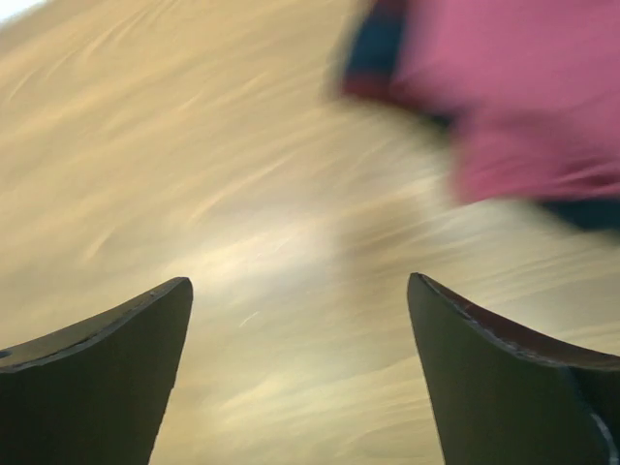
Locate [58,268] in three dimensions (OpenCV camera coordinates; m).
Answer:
(-0.236, 0.031, 0.353)

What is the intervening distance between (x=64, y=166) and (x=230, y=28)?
195 mm

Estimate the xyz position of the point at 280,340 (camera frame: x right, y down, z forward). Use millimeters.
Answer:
(-25, 83, 304)

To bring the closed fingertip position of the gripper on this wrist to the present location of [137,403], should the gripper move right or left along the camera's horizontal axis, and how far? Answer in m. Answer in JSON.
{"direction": "left", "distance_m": 0.043}

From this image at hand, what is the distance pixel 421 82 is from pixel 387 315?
6.31 inches

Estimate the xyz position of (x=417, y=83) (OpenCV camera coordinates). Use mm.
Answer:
(63, -91, 229)

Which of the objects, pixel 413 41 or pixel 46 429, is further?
pixel 413 41

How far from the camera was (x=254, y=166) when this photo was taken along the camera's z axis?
302 mm

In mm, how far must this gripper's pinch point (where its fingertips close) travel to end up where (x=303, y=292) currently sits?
150

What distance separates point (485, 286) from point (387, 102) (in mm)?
146

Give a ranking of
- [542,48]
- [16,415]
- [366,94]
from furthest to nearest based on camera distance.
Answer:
1. [366,94]
2. [542,48]
3. [16,415]

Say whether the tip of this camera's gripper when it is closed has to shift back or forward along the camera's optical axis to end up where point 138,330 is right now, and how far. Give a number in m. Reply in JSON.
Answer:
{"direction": "back", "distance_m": 0.045}

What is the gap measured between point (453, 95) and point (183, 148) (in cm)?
21.1

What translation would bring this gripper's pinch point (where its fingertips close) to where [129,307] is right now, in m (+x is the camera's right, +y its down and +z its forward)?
(-0.046, 0.001, -0.042)

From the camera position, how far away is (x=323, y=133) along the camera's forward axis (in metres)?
0.287

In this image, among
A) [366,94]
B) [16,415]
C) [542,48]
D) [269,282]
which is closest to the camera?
[16,415]

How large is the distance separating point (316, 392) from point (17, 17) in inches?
16.78

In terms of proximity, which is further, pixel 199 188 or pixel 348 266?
pixel 199 188

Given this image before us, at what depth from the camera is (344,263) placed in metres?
0.288

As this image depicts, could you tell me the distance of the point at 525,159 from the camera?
0.711 feet

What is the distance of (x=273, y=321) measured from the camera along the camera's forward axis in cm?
30.4

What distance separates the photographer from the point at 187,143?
31.4cm

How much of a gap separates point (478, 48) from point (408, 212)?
11.1cm

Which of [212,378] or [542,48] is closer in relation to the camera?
[542,48]

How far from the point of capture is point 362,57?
0.794ft

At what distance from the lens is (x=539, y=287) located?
0.843 feet

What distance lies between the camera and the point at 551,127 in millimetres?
209
